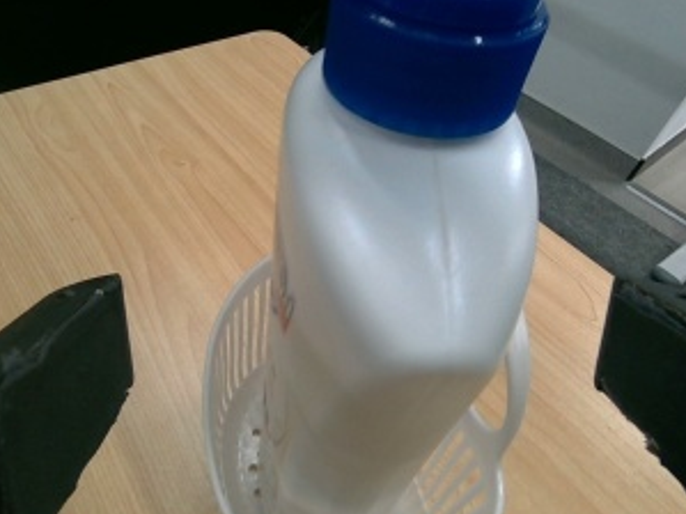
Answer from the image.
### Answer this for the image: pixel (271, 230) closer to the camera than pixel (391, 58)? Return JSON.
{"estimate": false}

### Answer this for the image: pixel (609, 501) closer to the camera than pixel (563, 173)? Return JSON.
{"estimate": true}

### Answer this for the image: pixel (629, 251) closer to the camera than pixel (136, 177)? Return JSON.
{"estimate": false}

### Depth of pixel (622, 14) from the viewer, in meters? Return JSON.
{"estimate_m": 1.275}

